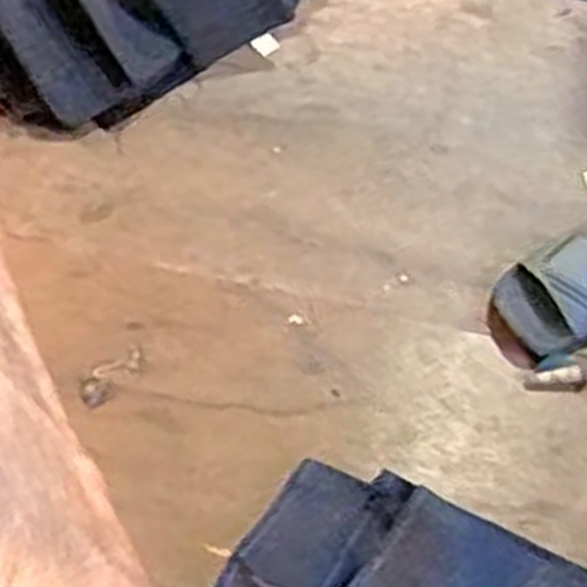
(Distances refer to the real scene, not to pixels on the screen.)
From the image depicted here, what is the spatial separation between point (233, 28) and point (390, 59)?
26.3cm

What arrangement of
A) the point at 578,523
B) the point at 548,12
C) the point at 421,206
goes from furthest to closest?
the point at 548,12 > the point at 421,206 > the point at 578,523

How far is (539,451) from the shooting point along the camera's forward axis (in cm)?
125.0

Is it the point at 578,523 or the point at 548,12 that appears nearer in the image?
the point at 578,523

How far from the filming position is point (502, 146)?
153.3 centimetres

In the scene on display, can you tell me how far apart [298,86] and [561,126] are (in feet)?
1.217

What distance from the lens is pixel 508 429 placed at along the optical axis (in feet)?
4.140

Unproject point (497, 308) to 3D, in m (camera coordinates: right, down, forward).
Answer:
(0.241, 0.017, 1.344)

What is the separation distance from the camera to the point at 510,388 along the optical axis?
129.9 centimetres

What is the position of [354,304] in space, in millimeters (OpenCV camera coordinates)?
(73, 13, 1348)

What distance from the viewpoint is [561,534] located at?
1.187 metres

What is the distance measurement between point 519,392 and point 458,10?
675 mm

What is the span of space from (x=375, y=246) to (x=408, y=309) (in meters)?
0.098

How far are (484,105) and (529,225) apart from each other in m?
0.215

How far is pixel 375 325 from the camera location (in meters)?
1.336

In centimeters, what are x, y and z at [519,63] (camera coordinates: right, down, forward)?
(32.5, -33.0, 162.5)

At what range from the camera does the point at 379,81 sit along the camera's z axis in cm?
160.0

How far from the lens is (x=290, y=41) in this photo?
5.415ft

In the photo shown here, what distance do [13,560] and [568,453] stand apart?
1.163 m

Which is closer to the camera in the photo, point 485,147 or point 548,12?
point 485,147

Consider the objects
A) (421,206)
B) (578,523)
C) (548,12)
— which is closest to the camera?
(578,523)

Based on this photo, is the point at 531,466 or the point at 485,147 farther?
the point at 485,147

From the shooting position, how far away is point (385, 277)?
4.492 feet
